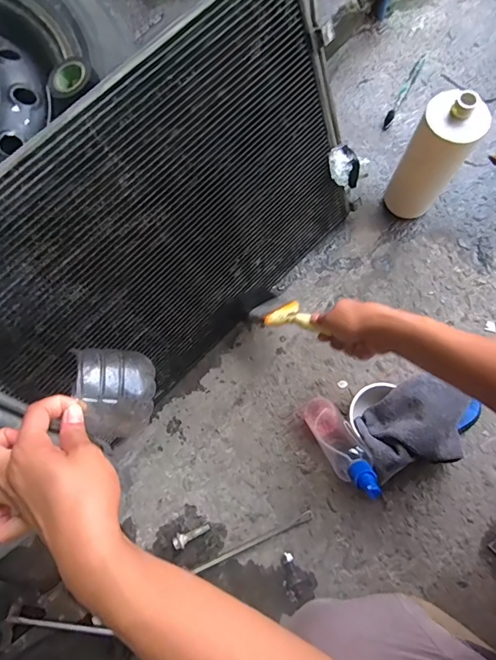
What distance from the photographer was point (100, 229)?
0.438m

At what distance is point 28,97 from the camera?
19.59 inches

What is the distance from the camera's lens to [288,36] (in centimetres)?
46.0

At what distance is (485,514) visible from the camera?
573mm

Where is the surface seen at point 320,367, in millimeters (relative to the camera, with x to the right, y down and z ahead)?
(114, 59, 644)

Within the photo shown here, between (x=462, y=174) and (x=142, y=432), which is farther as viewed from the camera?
(x=462, y=174)

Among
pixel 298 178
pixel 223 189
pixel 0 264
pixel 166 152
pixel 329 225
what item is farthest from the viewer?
pixel 329 225

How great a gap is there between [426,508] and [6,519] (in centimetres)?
52.5

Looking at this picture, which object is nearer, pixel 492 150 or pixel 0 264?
pixel 0 264

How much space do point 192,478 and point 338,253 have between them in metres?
0.429

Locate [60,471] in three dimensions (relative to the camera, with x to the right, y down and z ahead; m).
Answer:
(-0.122, 0.092, 0.267)

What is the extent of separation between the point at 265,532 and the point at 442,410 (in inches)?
11.70

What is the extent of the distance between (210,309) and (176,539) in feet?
1.079

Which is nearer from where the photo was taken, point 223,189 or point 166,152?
point 166,152

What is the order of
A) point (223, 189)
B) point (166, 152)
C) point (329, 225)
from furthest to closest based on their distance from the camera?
1. point (329, 225)
2. point (223, 189)
3. point (166, 152)

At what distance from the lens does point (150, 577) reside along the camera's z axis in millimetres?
244

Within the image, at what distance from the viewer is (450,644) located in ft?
1.012

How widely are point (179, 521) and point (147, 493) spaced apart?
0.063m

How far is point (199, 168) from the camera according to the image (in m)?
0.476

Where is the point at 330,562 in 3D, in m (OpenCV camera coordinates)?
(0.114, 0.323, 0.568)

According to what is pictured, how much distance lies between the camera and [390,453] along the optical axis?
1.705 ft

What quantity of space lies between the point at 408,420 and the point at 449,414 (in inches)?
2.05

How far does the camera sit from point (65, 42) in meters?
0.496
